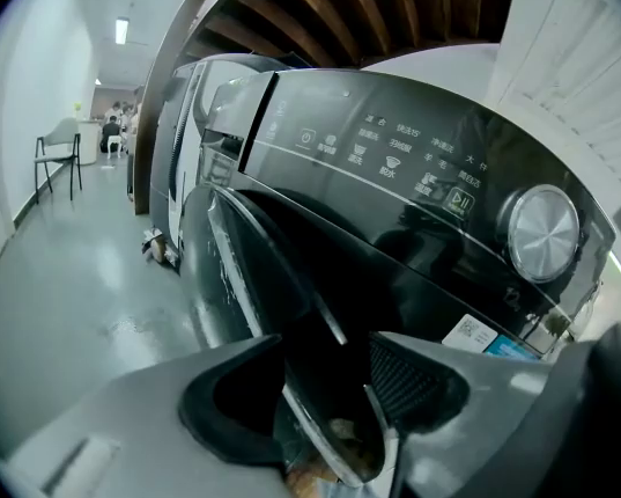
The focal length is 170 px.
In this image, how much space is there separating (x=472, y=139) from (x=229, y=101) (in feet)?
0.990

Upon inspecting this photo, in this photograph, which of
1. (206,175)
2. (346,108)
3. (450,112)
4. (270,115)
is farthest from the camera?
(206,175)

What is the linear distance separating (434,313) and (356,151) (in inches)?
5.40

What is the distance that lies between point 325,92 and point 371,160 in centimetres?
8.1

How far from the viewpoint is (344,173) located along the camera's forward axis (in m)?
0.128

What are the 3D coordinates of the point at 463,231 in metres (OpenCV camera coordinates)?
(0.100, -0.012, 0.091)

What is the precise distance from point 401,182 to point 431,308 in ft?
0.315

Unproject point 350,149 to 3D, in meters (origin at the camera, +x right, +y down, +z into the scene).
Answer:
(0.030, -0.076, 0.121)

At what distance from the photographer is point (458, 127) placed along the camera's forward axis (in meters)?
0.078

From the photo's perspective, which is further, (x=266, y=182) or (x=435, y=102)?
(x=266, y=182)

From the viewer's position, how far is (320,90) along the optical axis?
12.5cm

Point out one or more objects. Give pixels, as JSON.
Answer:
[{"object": "dark round door", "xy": [241, 275]}, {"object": "chair", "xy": [58, 153]}]

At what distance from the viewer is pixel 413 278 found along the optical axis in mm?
115

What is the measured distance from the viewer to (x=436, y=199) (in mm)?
96

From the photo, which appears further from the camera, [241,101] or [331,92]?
[241,101]

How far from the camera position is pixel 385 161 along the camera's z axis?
109mm

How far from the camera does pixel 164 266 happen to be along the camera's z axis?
0.847 metres

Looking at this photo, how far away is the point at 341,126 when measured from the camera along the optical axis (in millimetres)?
121
